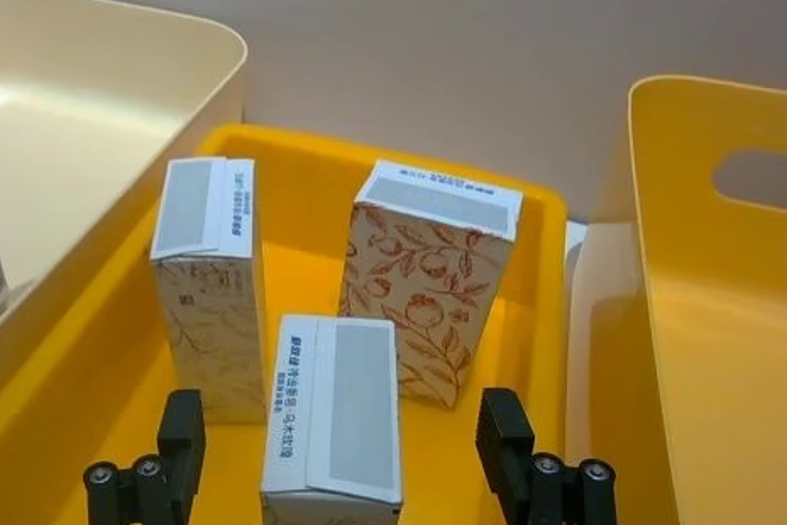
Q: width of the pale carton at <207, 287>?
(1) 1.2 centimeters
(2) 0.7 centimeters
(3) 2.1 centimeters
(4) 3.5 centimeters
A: (4) 3.5 centimeters
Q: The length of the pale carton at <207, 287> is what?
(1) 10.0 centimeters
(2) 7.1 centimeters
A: (1) 10.0 centimeters
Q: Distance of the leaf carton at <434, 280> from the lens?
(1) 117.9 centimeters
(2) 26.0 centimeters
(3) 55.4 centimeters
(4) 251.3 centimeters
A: (2) 26.0 centimeters
